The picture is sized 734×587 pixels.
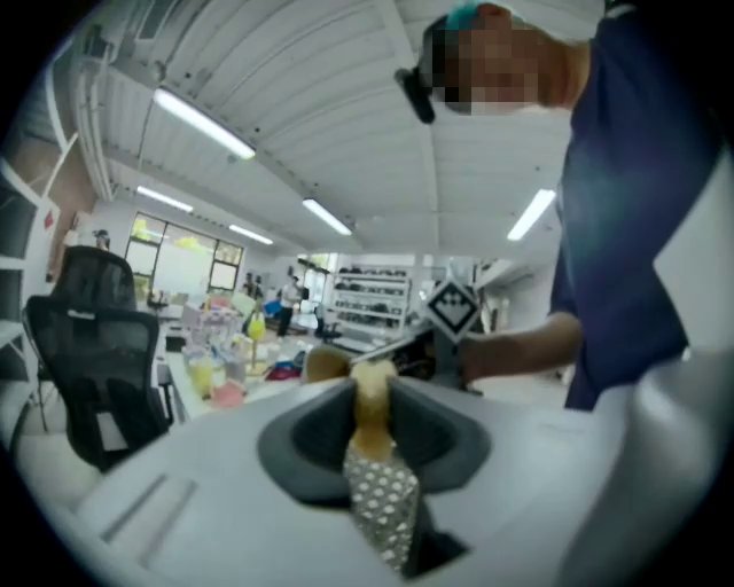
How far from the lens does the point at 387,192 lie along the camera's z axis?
225.3 centimetres

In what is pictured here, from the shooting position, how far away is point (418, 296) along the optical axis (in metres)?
3.68

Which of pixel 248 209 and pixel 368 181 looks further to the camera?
pixel 248 209

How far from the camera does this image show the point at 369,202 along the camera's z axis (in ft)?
8.39

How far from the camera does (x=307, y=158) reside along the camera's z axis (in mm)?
1727

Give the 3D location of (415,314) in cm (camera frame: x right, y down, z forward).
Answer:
(7.0, 3.2, 24.5)

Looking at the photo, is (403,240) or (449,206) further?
(403,240)

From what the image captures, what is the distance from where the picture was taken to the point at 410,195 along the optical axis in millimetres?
2240

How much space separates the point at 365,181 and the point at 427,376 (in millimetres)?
2499

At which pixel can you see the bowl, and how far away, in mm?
(323, 365), 196 mm

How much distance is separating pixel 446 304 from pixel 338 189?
2.68 m

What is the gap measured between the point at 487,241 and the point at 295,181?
11.994 ft

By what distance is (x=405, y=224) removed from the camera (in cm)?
302.8

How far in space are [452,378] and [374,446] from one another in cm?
12.8

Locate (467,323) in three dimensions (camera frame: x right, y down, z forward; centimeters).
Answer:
(11.6, 3.6, 18.3)

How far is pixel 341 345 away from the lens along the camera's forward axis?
3486mm

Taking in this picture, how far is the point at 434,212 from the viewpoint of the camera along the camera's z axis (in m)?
2.31
